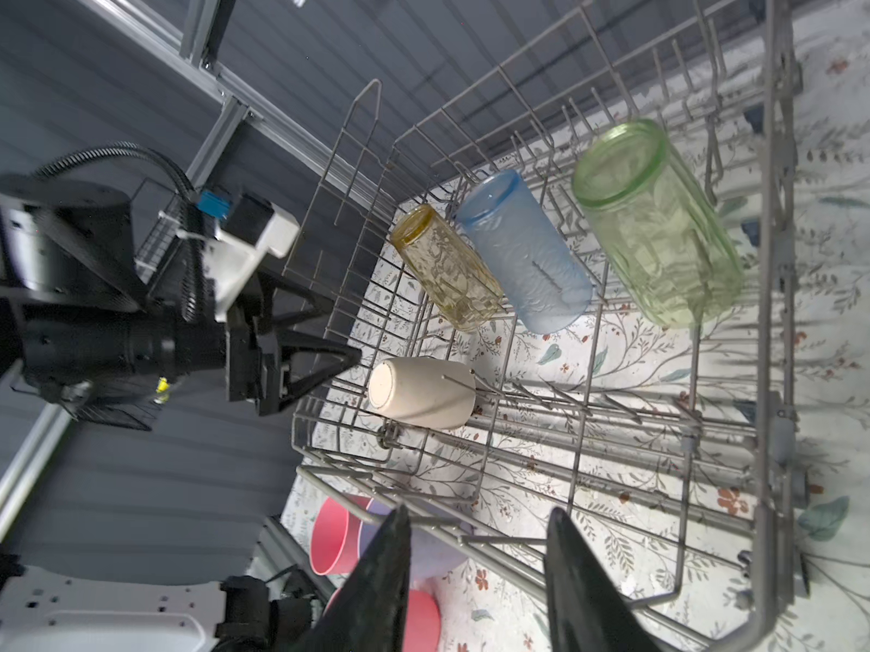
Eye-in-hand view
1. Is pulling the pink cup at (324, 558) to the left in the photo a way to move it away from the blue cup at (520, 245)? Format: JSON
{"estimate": "yes"}
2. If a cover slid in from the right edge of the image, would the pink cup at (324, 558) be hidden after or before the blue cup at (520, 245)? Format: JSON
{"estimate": "after"}
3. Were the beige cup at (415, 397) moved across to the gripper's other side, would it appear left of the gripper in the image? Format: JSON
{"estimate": "no"}
